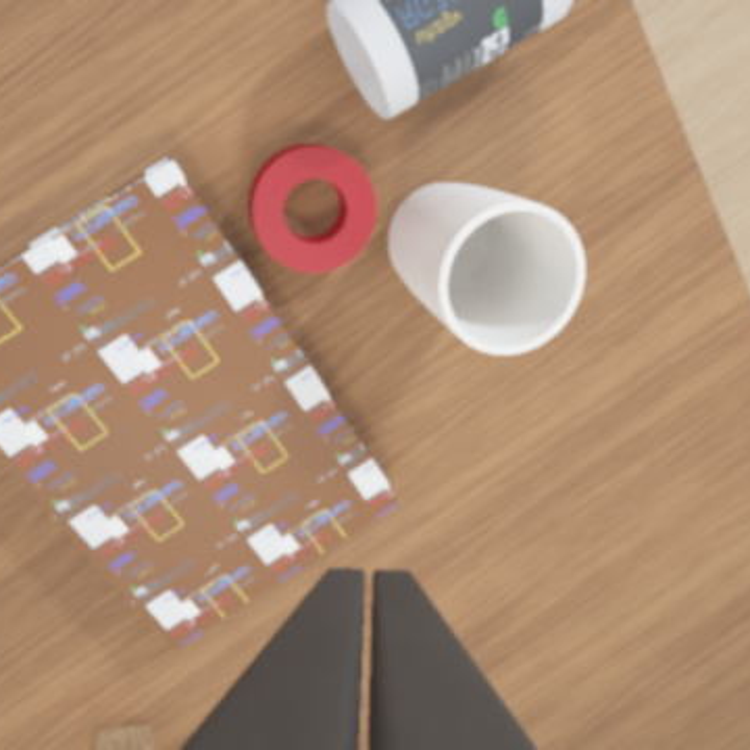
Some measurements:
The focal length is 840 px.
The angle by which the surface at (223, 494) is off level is 0 deg.
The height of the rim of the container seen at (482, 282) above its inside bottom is 4 inches.
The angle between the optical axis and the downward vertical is 25 deg.
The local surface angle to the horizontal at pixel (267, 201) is 1 deg.
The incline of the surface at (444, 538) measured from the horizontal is 0 deg.
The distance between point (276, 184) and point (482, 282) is 5 inches.
